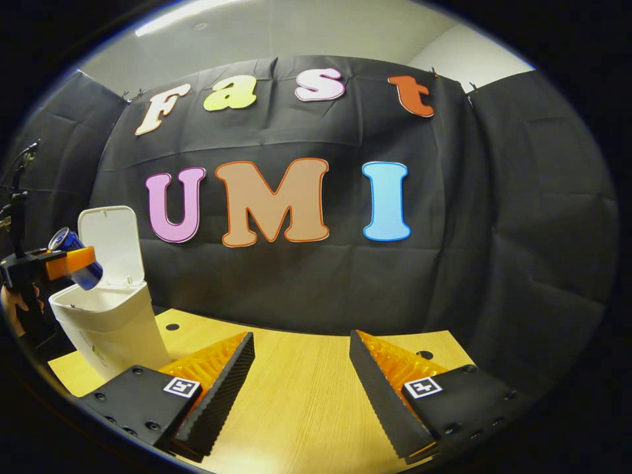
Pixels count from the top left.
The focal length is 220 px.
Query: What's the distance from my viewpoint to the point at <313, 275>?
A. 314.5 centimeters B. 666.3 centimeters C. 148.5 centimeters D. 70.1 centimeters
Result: D. 70.1 centimeters
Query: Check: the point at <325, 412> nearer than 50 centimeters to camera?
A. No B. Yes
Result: B. Yes
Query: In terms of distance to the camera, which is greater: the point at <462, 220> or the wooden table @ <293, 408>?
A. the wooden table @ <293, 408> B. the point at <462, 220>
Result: B. the point at <462, 220>
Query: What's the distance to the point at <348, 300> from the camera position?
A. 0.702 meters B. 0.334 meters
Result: A. 0.702 meters
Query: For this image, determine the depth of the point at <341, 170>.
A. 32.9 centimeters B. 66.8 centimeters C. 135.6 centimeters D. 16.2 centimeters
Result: B. 66.8 centimeters
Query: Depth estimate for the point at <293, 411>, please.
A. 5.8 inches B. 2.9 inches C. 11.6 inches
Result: C. 11.6 inches
